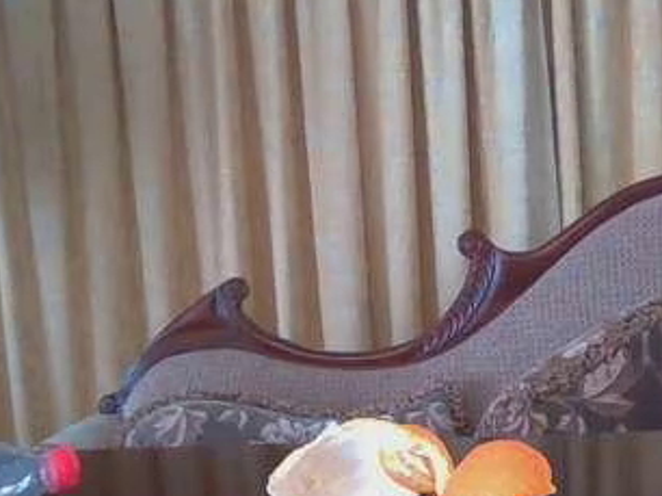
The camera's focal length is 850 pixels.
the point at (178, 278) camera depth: 258 cm
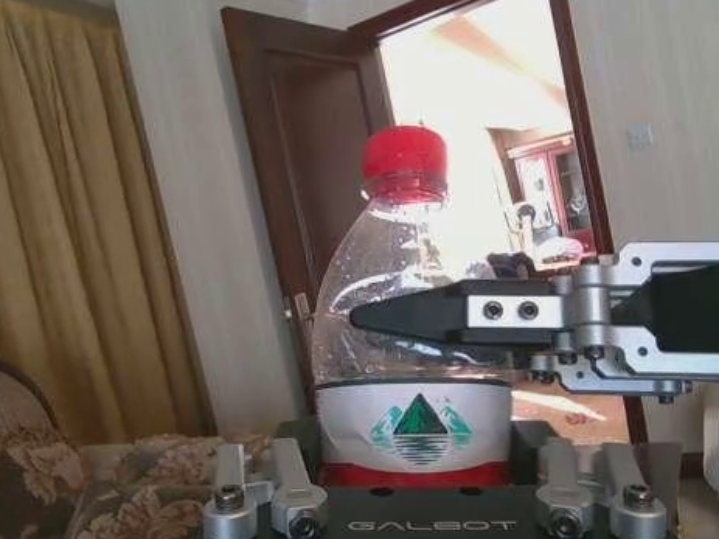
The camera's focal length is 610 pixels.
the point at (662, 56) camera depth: 210 cm
